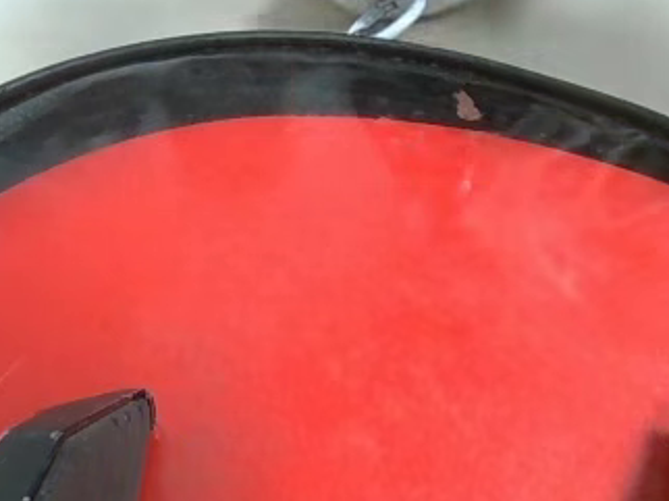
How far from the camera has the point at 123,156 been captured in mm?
141

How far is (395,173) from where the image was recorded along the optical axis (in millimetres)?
139

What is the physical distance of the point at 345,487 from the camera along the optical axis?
10.4 cm

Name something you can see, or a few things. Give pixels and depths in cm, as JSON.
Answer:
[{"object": "red-faced table tennis paddle", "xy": [314, 454], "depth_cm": 10.7}]

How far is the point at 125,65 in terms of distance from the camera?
159mm

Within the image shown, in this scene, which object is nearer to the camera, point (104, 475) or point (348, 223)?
point (104, 475)

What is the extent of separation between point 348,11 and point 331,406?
0.377ft

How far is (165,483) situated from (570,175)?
0.276ft

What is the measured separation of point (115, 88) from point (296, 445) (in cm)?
8.0

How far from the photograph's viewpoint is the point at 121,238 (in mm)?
129

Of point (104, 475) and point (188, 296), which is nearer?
point (104, 475)

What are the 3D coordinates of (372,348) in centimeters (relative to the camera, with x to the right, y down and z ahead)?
(0.6, 1.4, 11.6)

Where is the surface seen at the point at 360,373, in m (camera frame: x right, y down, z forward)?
(0.004, 0.017, 0.113)

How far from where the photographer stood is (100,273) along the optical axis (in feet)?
0.409

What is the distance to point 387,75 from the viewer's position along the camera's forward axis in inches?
6.25

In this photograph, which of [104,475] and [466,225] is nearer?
[104,475]

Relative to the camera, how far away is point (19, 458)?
0.072 metres
